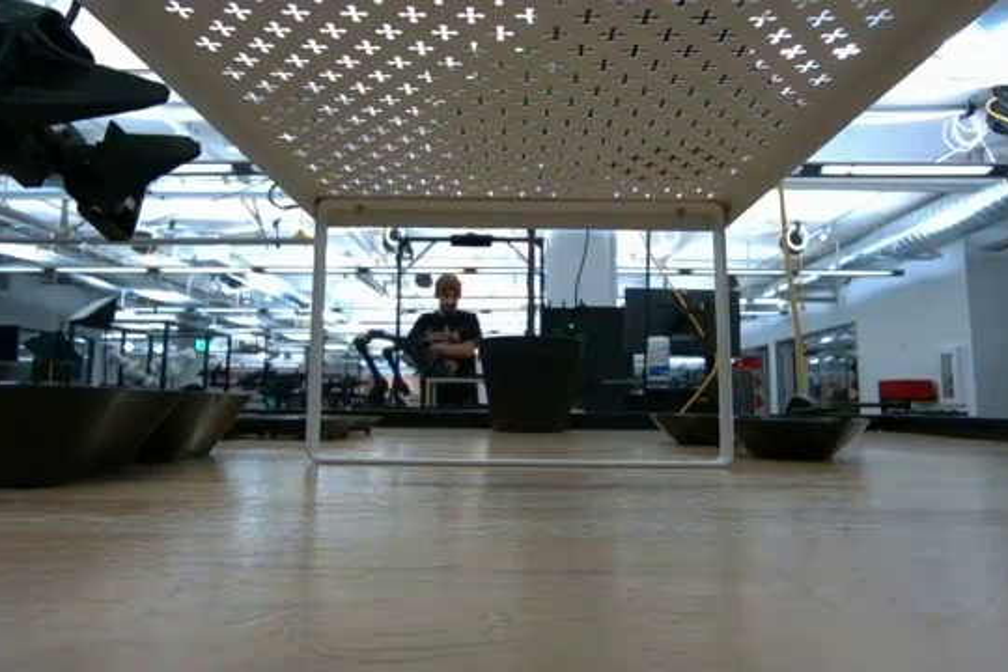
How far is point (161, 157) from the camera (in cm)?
38.5
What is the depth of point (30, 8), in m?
0.366
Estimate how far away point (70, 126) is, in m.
0.390
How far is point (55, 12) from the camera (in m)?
0.377
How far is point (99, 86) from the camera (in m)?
0.334
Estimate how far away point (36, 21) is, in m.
0.371
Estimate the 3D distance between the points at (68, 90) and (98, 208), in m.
0.117
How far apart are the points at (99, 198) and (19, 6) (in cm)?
11.8
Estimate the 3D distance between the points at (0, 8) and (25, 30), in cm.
6.7
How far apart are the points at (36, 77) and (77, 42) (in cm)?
8.9
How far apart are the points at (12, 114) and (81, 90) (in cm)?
3.5
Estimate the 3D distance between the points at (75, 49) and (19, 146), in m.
0.082
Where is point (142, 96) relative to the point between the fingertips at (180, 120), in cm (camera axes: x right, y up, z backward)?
-0.5, 0.4, 2.8
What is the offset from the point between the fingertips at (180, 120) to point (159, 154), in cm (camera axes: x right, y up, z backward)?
-2.4, -1.5, -1.9
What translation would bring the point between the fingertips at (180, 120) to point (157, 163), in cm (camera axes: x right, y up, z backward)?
-2.3, -2.1, -1.6
